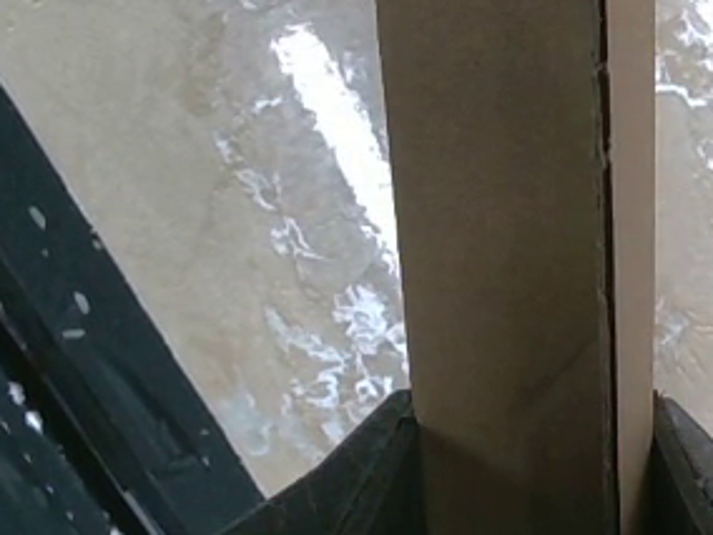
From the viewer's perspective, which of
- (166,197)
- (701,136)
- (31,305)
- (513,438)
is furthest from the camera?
(31,305)

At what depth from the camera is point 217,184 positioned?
0.260m

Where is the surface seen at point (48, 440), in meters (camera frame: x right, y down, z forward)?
(-0.082, 0.047, 0.287)

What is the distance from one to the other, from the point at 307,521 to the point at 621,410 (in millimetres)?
44

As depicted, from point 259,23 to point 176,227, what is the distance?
5.6 cm

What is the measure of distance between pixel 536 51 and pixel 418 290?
0.107 feet

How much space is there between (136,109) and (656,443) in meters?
0.175

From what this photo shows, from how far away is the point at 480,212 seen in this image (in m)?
0.116

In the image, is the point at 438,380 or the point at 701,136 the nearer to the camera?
the point at 438,380

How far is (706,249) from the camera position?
0.243 m

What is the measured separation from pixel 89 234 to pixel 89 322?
0.024 meters

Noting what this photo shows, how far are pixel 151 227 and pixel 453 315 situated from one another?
15.9 centimetres

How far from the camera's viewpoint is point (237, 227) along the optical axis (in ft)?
0.863

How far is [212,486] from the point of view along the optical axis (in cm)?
29.3

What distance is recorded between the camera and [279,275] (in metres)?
0.265

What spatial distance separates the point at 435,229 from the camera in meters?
0.119

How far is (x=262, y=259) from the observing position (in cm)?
26.5

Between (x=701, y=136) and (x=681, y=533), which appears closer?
(x=681, y=533)

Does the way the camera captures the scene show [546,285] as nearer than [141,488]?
Yes

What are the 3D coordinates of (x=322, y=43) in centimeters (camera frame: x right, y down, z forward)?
(-0.7, -5.4, 24.5)

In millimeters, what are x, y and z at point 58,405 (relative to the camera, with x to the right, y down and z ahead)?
(-80, 38, 289)

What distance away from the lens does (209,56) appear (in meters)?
0.251

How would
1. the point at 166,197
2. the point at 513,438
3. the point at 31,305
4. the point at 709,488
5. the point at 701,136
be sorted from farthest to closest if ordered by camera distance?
the point at 31,305 → the point at 166,197 → the point at 701,136 → the point at 513,438 → the point at 709,488
